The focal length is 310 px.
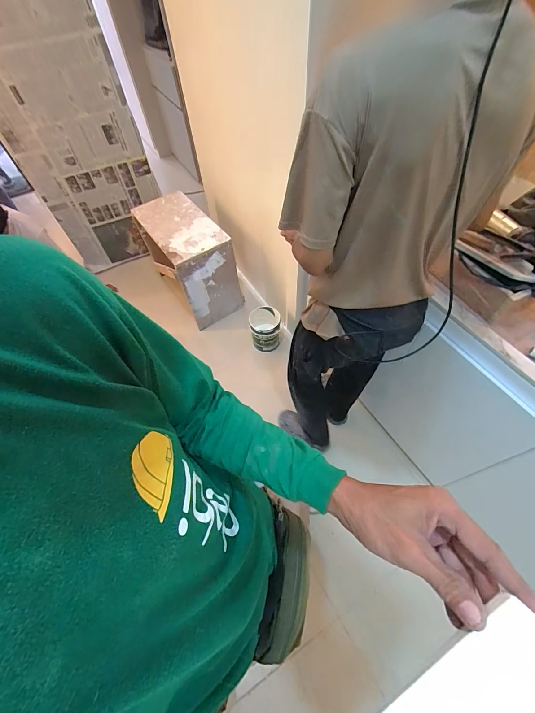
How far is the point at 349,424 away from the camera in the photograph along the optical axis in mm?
1521

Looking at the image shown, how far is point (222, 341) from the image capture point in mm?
1968

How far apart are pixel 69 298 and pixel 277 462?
0.27 metres

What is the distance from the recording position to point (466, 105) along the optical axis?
1.421ft

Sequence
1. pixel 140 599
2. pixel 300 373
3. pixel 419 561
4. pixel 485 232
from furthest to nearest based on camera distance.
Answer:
pixel 300 373 → pixel 485 232 → pixel 419 561 → pixel 140 599

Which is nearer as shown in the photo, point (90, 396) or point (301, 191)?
point (90, 396)

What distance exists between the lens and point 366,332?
0.73 metres

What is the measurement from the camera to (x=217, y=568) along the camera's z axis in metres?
0.32

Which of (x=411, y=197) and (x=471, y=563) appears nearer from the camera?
(x=471, y=563)

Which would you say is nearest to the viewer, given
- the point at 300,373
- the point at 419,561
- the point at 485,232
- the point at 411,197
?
the point at 419,561

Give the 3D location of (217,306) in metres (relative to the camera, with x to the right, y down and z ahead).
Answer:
(-0.299, -0.302, 1.860)

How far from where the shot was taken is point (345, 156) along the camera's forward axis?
480 mm

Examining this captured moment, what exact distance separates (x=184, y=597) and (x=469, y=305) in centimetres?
101.3

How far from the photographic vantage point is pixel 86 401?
197mm

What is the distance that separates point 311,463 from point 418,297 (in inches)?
20.57

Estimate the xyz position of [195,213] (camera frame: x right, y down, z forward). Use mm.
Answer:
(-406, -809, 1742)

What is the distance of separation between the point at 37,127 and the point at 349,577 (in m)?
2.56

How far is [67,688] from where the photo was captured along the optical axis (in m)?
0.16

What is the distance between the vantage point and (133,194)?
189.2cm

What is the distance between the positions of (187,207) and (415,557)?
189.5 centimetres

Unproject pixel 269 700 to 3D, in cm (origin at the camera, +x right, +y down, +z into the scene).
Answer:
(0.8, 115.5, 103.5)

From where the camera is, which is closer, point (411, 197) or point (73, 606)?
point (73, 606)

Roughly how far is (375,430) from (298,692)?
0.98 metres
